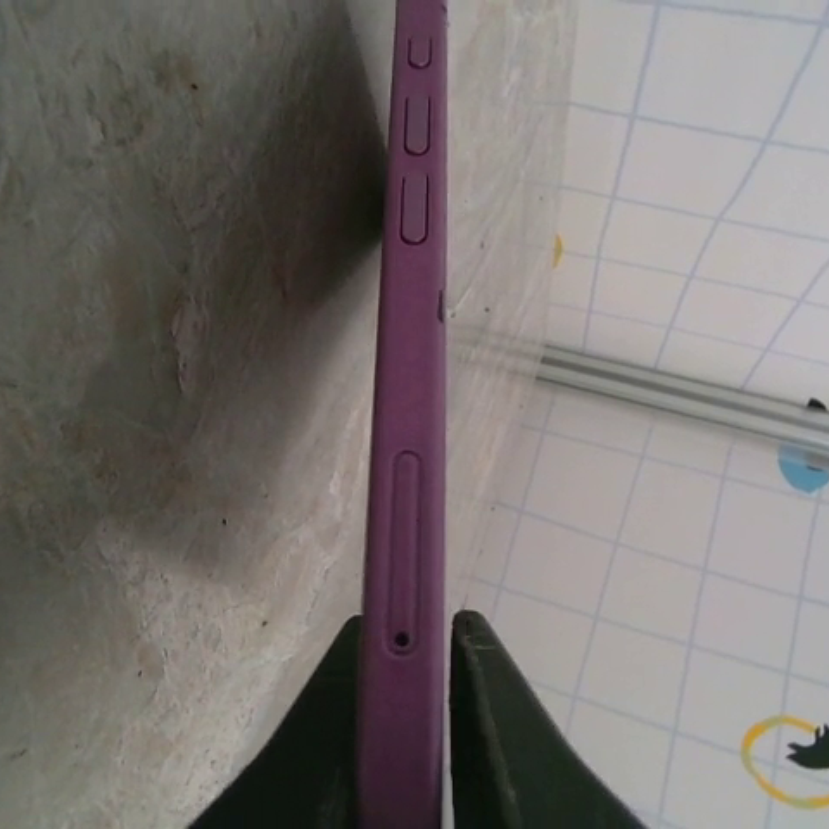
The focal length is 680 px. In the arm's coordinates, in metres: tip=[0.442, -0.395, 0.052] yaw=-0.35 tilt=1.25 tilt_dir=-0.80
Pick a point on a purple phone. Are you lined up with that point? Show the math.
Purple phone: at (415, 346)
Where the gripper would land if lowered vertically: (163, 560)
Gap right in the image: about 0.025 m
Gap up in the image: about 0.035 m
Image right, in the arm's axes = (cos(yaw), sin(yaw)) = (cos(-0.35), sin(-0.35)) = (0.939, -0.343)
Image up, in the arm's axes = (-sin(yaw), cos(yaw)) = (0.343, 0.939)
Move = gap right * image right + gap up * image up = 0.025 * (0.939, -0.343) + 0.035 * (0.343, 0.939) = (0.035, 0.024) m
Goal = tip + move = (0.442, -0.395) + (0.035, 0.024) = (0.477, -0.371) m
Length of the move = sqrt(0.035^2 + 0.024^2) = 0.042 m
Lined up (within 0.02 m)? 0.042 >= 0.02, so no
